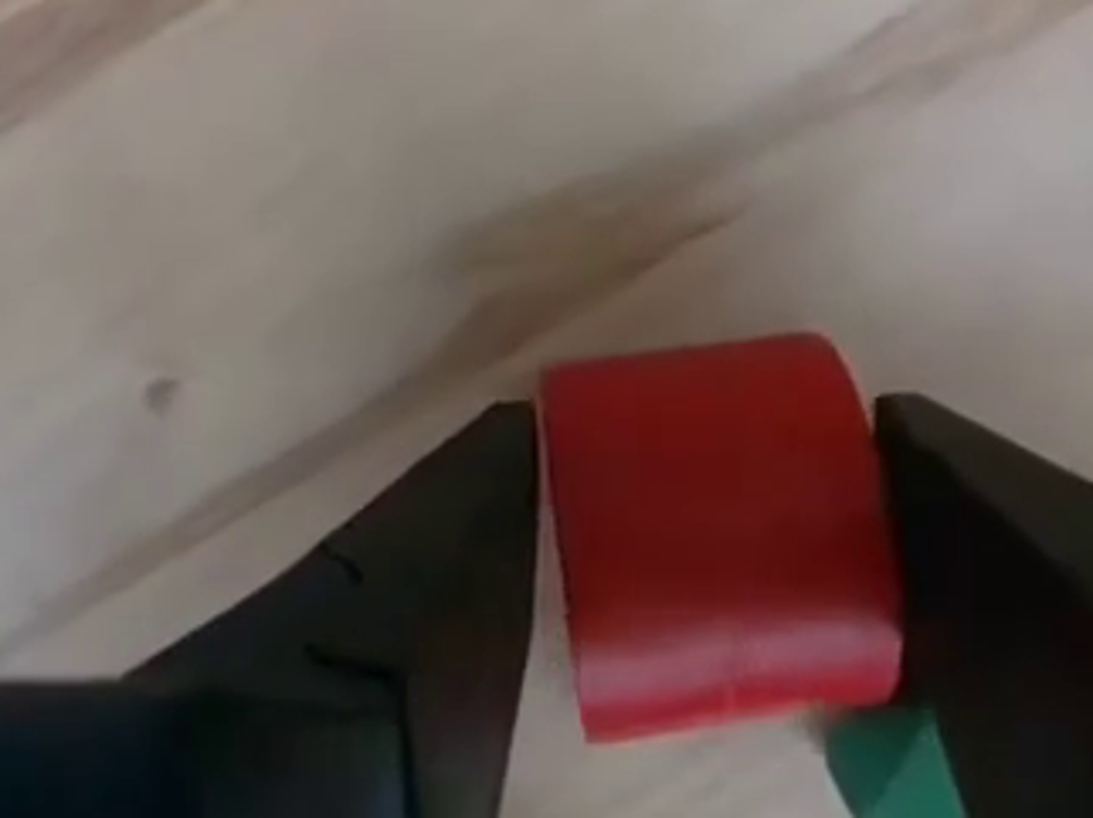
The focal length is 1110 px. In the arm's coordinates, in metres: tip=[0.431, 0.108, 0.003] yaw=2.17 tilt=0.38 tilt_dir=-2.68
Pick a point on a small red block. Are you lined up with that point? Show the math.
Small red block: at (717, 531)
Going straight down, the gripper lands at: (695, 444)
Gap right in the picture ~ -0.001 m
Gap up in the picture ~ -0.004 m
Picture right, in the arm's axes = (cos(yaw), sin(yaw)) = (cos(2.17), sin(2.17)) = (-0.564, 0.826)
Picture up, in the arm's axes = (-sin(yaw), cos(yaw)) = (-0.826, -0.564)
Move = gap right * picture right + gap up * picture up = -0.001 * (-0.564, 0.826) + (-0.004) * (-0.826, -0.564) = (0.004, 0.001) m
Goal = tip + move = (0.431, 0.108) + (0.004, 0.001) = (0.435, 0.109) m
Distance to move = sqrt(0.004**2 + 0.001**2) = 0.004 m
Lined up (within 0.02 m)? 0.004 < 0.02, so yes
